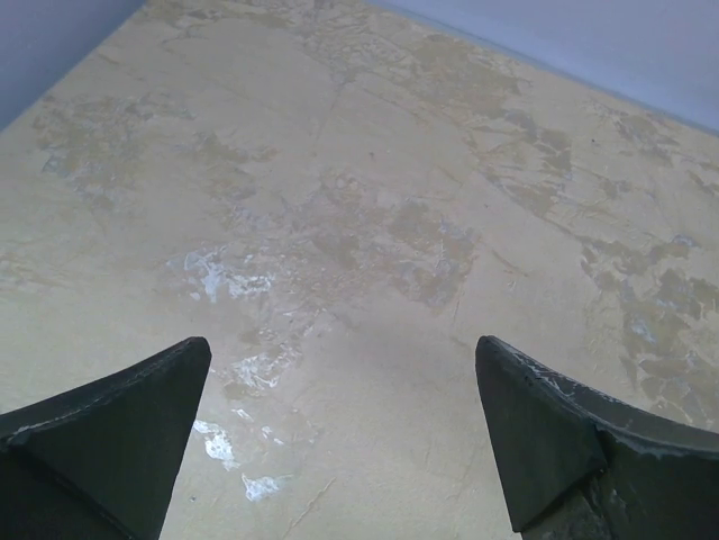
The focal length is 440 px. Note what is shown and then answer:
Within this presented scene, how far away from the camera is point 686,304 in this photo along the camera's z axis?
0.34m

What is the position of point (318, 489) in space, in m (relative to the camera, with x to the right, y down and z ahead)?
(-0.029, 0.133, 0.269)

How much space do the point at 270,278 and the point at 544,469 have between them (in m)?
0.26

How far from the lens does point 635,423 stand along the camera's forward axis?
0.253 feet

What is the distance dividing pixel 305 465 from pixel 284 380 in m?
0.06

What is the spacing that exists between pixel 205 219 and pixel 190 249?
0.03 metres

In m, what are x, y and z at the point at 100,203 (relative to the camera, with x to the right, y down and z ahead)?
(-0.206, -0.055, 0.338)

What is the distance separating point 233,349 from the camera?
0.30m

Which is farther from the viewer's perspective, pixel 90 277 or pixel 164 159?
pixel 164 159

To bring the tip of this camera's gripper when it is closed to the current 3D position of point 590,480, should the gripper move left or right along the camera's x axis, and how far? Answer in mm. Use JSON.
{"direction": "right", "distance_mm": 48}

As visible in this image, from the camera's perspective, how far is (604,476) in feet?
0.23

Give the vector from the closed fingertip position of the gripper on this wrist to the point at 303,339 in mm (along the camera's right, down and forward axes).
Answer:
(-35, 21, 159)

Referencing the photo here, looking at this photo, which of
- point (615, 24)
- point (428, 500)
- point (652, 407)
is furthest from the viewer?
point (615, 24)

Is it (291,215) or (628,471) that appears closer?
(628,471)

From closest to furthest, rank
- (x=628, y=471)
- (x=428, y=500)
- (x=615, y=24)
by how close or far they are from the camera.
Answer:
(x=628, y=471), (x=428, y=500), (x=615, y=24)

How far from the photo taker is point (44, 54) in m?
0.41

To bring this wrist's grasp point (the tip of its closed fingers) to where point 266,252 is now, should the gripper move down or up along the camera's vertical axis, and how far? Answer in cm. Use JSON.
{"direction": "up", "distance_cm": 4.1}

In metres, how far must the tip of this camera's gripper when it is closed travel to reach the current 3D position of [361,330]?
0.17

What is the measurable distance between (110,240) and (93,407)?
282mm

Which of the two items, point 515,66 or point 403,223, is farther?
point 515,66

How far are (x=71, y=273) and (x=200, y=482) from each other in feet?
0.57

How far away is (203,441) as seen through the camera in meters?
0.27

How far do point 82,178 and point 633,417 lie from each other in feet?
1.30

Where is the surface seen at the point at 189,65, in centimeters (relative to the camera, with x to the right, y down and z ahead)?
(-16.4, -19.4, 40.4)

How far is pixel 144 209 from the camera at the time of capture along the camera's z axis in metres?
0.34

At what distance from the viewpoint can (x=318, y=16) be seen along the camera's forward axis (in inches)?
17.68

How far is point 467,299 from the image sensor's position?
1.084 feet
